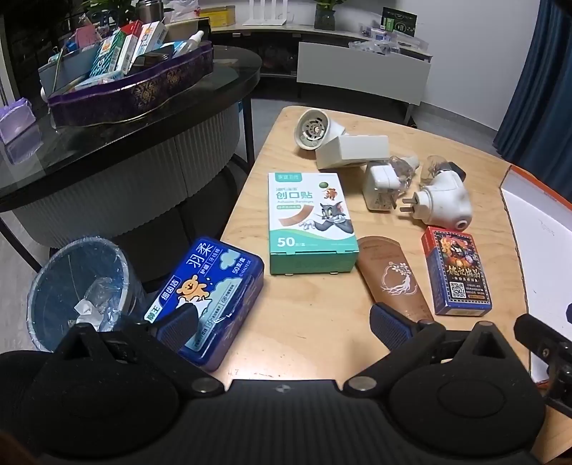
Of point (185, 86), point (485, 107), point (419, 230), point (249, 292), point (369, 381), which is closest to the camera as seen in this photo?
point (369, 381)

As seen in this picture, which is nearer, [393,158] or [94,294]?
[393,158]

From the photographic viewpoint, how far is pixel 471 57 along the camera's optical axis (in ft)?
3.380

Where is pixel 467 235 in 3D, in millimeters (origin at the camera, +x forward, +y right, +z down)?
(239, 196, -11)

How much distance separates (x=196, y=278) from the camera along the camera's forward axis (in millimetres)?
182

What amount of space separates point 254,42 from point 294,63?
0.241 meters

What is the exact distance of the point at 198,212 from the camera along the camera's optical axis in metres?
0.737

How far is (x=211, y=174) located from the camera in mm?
522

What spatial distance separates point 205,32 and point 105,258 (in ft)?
1.963

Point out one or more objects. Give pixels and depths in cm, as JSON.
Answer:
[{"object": "blue floss-pick box", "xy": [211, 299], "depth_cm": 17.2}, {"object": "green bandage box", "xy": [311, 223], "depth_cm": 22.0}, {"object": "brown tube", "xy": [391, 275], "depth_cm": 20.2}]

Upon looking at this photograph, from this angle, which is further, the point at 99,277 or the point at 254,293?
the point at 99,277

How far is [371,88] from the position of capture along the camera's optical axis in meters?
1.048

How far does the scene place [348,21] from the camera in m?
1.106

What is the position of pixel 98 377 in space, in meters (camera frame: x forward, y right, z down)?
(0.053, -0.051, 0.036)

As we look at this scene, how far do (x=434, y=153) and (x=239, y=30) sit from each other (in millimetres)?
1212

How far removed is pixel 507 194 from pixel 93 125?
2.150 ft

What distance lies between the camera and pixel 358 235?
0.257m

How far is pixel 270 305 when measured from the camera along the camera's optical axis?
0.682 ft
